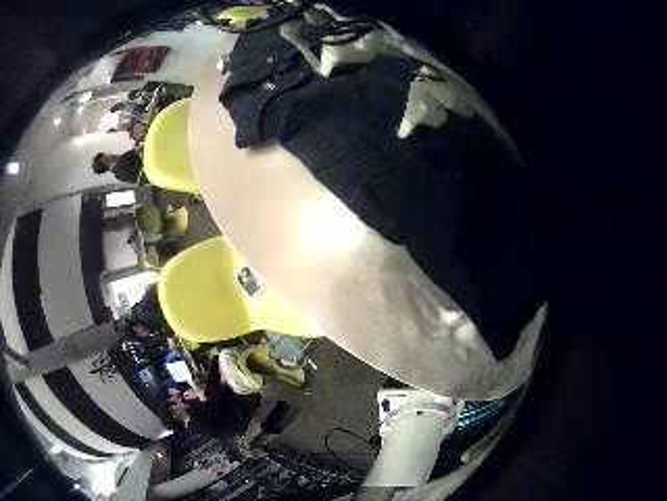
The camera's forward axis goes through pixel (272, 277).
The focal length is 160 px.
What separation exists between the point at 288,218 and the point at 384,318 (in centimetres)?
11.5

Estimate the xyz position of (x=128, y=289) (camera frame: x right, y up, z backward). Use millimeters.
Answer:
(-6121, -474, -5183)

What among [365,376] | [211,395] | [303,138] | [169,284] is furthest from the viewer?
[211,395]

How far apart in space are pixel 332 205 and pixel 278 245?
6.4cm

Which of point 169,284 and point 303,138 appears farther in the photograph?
point 169,284

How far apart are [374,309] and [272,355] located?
1.351m

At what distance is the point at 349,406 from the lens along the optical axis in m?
1.031

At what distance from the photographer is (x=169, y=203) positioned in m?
2.749

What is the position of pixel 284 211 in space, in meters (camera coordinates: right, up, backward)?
(0.012, 0.061, -0.137)

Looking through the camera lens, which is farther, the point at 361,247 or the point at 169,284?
the point at 169,284

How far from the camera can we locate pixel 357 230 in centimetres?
9.9

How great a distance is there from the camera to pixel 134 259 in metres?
5.443

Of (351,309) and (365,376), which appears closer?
(351,309)

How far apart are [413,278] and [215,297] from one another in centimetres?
74.7

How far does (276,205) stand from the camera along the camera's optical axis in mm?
142

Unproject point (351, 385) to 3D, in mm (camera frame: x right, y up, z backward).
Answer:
(627, -841, -988)

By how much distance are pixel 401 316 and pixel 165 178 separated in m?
0.565

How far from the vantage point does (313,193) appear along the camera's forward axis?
0.114 metres

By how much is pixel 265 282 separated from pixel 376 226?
0.412ft

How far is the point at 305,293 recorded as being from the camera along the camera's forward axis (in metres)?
0.144

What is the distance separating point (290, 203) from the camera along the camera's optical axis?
131mm

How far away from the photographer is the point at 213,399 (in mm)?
953

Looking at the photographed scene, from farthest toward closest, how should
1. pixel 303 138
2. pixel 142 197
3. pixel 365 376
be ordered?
pixel 142 197 > pixel 365 376 > pixel 303 138
